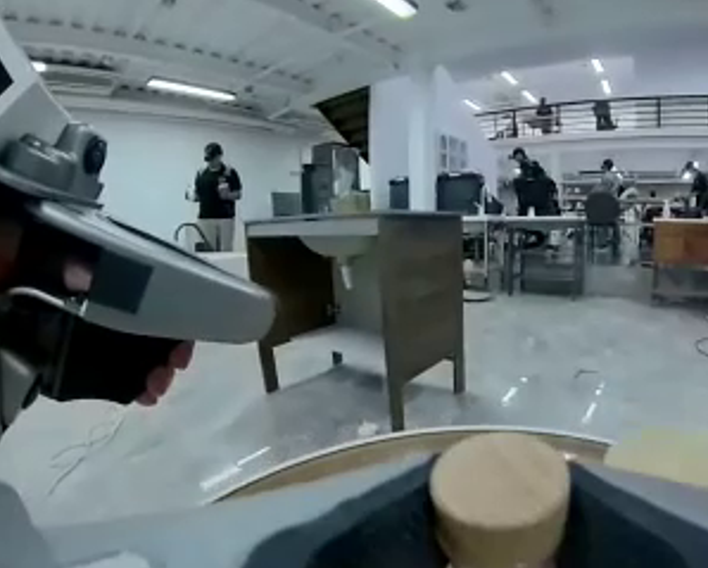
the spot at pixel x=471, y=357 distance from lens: 191.1 centimetres
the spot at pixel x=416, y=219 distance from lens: 118.1 centimetres
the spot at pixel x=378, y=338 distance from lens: 170.0 centimetres
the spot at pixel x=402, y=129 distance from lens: 485.7 centimetres
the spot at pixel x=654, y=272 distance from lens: 239.6 centimetres
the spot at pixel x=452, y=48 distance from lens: 370.7 centimetres
